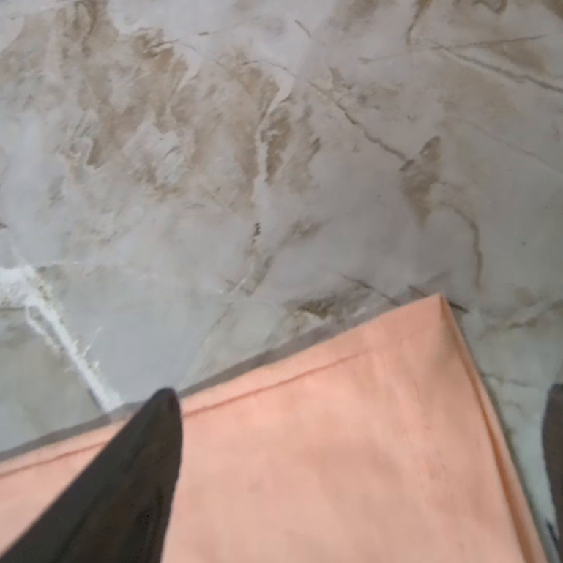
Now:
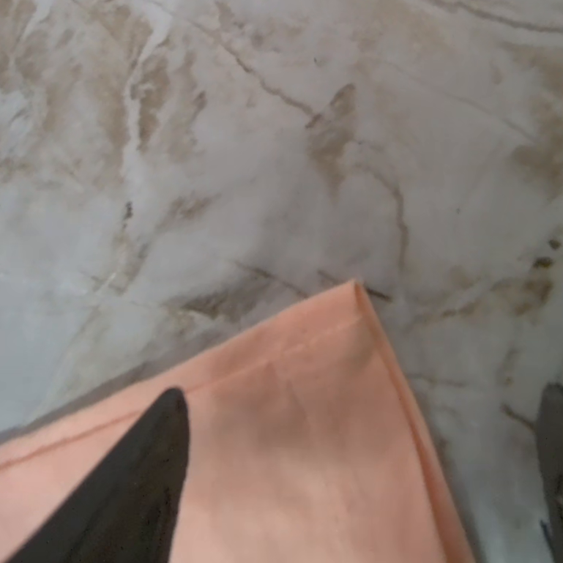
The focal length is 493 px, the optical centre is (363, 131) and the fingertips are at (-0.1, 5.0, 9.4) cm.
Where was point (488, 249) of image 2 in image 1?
[549, 274]
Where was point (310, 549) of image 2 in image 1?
[400, 508]
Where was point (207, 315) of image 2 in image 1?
[318, 316]
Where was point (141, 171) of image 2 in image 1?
[268, 199]
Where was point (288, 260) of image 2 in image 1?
[384, 275]
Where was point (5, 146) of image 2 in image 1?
[161, 174]
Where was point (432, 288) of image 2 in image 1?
[502, 304]
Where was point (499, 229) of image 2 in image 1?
[558, 259]
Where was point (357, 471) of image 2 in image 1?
[439, 448]
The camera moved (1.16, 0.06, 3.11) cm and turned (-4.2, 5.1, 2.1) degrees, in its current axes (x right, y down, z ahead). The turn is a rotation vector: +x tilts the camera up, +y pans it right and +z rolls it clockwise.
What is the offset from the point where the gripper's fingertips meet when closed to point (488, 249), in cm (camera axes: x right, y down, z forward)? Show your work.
In image 1: (549, 274)
Lens distortion: small, but non-square pixels can throw off triangulation
Estimated depth ≈ 10.4 cm
Right of the camera ≈ 2.6 cm
Down from the camera ≈ 2.3 cm
From the fingertips = (right, down, depth) − fingertips = (2.6, 2.3, 10.4) − (-0.1, 5.0, 9.4) = (2.7, -2.7, 1.0) cm
Is that point where the fingertips would close? no
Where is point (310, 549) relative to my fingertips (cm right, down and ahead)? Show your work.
In image 1: (400, 508)
Lens distortion: small
With the camera's turn undone = (400, 508) rotated by (4.2, -5.1, -2.1) degrees = (368, 452)
Shift in y = 452 − 549 = -97 px
Pixels from centre = 452 − 131 = 321 px
Depth = (focal length × move down − pixels from centre × move ahead) / shift = (493 × 0.06 − 321 × 3.11) / (-97) = (29.58 − 998.31) / (-97) = -968.73 / (-97) = 10.0 cm
Right of the camera ≈ -1.1 cm
Down from the camera ≈ 7.9 cm
From the fingertips = (right, down, depth) − fingertips = (-1.1, 7.9, 10.0) − (-0.1, 5.0, 9.4) = (-1.0, 2.9, 0.6) cm
Is that point where the fingertips would close? no
